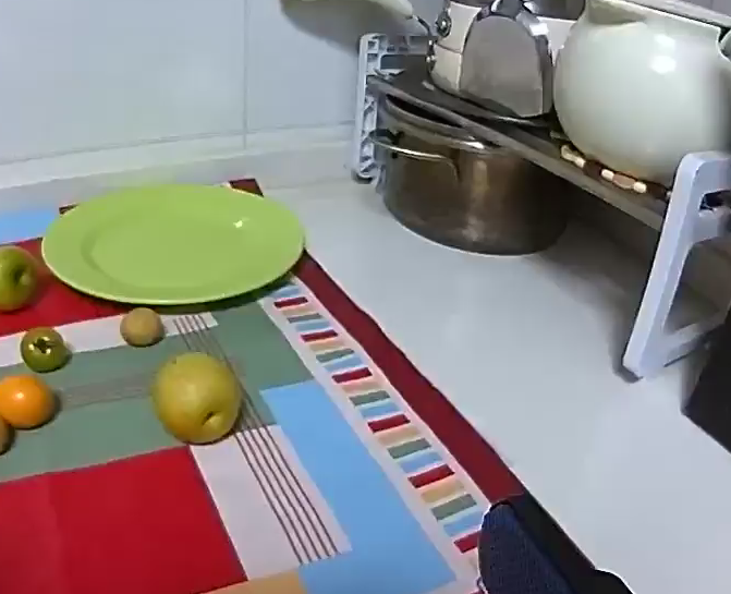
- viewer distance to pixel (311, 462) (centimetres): 36.6
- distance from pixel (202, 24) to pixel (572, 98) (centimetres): 35.5
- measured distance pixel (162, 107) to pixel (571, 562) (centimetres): 61.7
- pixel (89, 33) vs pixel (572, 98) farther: pixel (89, 33)
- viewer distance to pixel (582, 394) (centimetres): 45.4
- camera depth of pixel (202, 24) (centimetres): 59.6
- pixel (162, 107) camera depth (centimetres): 61.7
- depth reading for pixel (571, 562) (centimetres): 8.9
